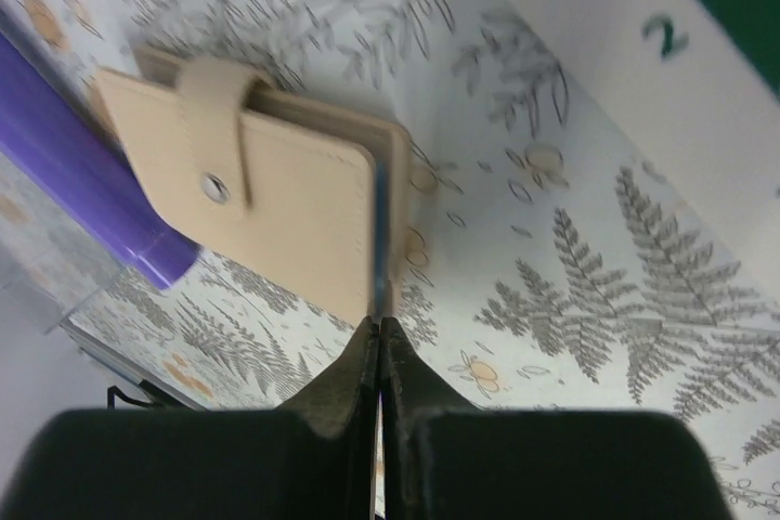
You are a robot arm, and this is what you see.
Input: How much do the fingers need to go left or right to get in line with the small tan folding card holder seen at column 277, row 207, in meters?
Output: Left by 0.030 meters
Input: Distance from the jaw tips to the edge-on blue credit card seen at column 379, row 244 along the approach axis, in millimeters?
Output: Around 7 millimeters
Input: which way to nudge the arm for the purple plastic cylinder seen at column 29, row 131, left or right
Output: Left
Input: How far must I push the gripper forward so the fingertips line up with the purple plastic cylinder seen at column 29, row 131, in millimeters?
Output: Around 80 millimeters
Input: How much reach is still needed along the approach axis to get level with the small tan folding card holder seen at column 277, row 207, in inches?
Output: Around 0.7 inches
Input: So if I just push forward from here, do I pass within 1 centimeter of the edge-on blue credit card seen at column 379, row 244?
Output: No
